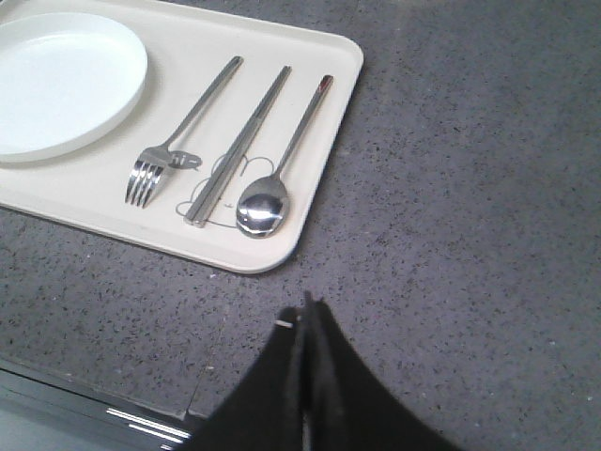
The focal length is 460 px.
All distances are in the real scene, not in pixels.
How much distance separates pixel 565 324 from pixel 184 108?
33.4cm

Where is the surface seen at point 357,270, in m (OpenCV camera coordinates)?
(0.041, 0.038, 0.319)

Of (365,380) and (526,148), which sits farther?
(526,148)

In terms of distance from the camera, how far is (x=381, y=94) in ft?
1.373

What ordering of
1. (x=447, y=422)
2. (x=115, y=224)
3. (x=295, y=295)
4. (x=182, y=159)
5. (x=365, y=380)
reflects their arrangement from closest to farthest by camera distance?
(x=365, y=380) < (x=447, y=422) < (x=295, y=295) < (x=115, y=224) < (x=182, y=159)

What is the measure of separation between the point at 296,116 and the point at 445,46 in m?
0.176

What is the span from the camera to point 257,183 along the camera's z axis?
1.133 feet

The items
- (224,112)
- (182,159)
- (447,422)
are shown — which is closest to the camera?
(447,422)

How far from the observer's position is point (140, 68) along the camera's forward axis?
41.9cm

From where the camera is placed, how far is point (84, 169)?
36.7 cm

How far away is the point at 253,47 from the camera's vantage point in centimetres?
45.5

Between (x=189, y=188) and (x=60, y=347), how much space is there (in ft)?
0.455

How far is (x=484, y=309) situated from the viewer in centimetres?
30.3

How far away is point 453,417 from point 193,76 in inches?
13.67

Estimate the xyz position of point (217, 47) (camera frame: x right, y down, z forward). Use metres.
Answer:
(-0.078, -0.163, 0.454)

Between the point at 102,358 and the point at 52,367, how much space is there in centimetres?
3.0

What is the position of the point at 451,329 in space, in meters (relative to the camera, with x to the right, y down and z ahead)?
(0.098, 0.073, 0.295)

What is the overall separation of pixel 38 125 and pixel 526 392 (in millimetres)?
412

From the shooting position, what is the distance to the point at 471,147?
38.1cm

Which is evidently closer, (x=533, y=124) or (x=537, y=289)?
(x=537, y=289)

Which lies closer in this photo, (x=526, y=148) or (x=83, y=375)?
(x=83, y=375)

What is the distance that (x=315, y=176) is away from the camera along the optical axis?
0.360 meters

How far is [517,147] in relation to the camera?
1.250 ft
